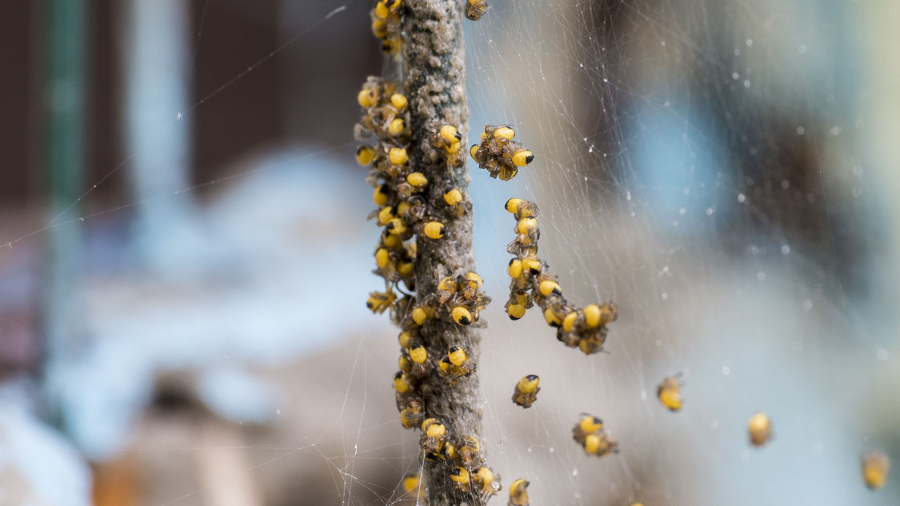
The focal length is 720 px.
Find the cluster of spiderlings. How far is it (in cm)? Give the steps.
Position in the image: (547, 289)
Edge pixels: (506, 203), (592, 352)
Apparent size = sqrt((592 - 506)**2 + (352 - 203)**2) = 172 px
True size ~ 1.5 cm
Distance from the camera = focal length * true size / apparent size = 720 * 1.5 / 172 = 6.3 cm
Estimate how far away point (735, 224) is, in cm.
8.0
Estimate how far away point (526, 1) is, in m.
0.070
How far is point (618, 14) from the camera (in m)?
0.075
